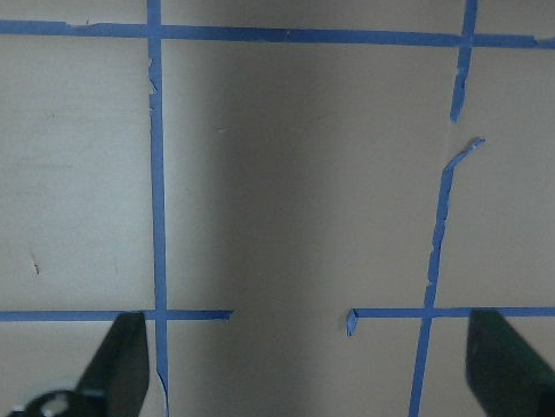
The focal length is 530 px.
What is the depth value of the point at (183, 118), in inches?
It's 16.2 in away.
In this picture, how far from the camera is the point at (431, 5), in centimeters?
About 40.1 cm.
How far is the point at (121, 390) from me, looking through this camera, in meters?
I'd say 0.120 m.
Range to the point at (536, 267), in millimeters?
I'd say 484 mm.
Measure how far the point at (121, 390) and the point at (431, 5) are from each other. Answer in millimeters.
approx 373 mm
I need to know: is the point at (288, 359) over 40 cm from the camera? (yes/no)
Yes
